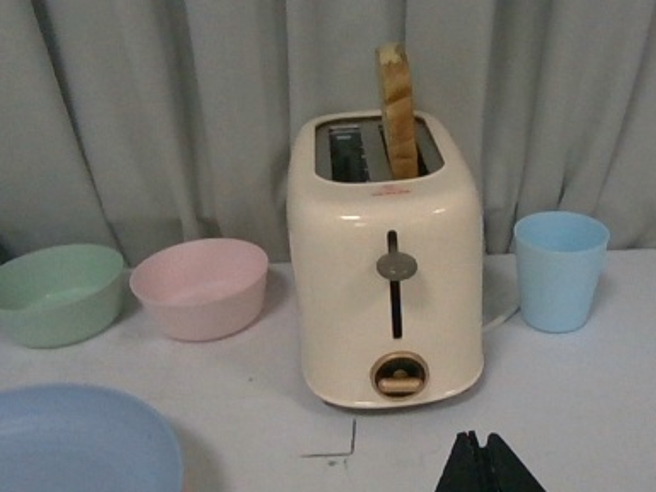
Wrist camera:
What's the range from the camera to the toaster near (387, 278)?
Depth: 0.39 m.
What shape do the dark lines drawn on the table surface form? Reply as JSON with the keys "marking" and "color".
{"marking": "L-shaped corner lines", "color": "black"}
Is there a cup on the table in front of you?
Yes, there is.
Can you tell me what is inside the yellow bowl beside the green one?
That bowl is pink, not yellow, and it looks empty.
